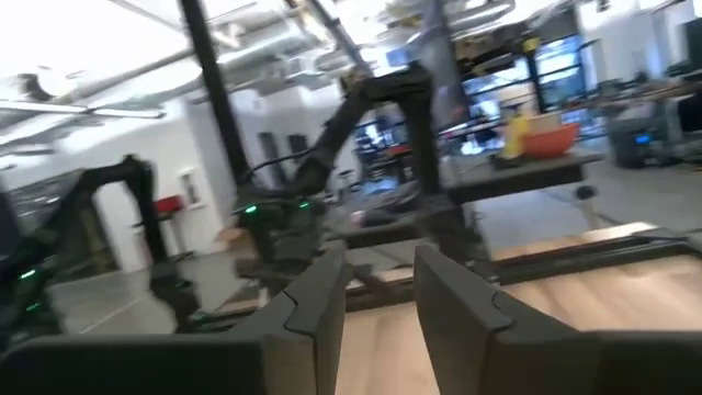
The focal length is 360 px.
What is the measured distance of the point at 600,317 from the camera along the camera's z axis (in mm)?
484

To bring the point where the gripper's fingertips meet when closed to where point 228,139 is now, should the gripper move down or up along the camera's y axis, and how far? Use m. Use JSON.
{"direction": "up", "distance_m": 0.139}

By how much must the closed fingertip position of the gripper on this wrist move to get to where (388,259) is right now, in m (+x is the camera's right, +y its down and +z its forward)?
(0.099, 0.143, 0.841)

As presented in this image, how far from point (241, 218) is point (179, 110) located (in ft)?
16.388

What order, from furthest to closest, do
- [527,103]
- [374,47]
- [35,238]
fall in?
[374,47] → [527,103] → [35,238]

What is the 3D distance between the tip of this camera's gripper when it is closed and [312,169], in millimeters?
476

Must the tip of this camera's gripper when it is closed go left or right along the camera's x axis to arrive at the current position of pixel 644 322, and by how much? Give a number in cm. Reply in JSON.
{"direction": "right", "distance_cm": 37.1}

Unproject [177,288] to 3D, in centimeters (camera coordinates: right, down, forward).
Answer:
(-36.4, 19.0, 75.2)

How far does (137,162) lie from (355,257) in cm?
60.8

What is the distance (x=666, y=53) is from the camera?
432.5 centimetres

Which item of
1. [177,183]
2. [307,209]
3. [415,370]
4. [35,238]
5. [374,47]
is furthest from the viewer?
[177,183]

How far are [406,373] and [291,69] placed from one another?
492.9cm

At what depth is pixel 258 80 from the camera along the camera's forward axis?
4.912 m

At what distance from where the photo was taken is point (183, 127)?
491.6 centimetres

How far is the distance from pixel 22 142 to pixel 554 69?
715.5 cm

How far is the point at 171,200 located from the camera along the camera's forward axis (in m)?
5.082

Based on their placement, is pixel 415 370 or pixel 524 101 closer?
pixel 415 370

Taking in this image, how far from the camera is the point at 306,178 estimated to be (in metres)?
0.571

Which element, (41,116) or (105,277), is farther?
(105,277)

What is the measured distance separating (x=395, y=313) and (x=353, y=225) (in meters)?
0.508

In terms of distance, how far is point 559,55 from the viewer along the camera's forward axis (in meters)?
4.673

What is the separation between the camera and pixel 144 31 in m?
3.805

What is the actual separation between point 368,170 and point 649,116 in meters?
3.292

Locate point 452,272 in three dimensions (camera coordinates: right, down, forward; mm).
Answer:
(25, 17, 84)

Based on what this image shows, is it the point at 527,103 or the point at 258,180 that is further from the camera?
the point at 527,103

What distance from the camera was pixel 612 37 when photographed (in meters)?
4.489

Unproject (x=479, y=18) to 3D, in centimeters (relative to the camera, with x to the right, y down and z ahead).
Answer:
(151.8, -207.9, 404.4)
